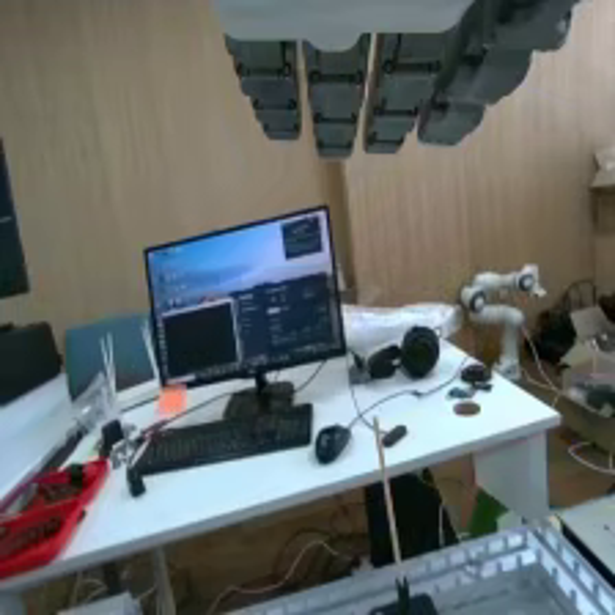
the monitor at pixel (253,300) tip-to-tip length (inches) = 20.8
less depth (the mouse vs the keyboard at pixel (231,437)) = mouse
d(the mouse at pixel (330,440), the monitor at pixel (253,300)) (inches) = 15.8
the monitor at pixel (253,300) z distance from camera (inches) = 41.7
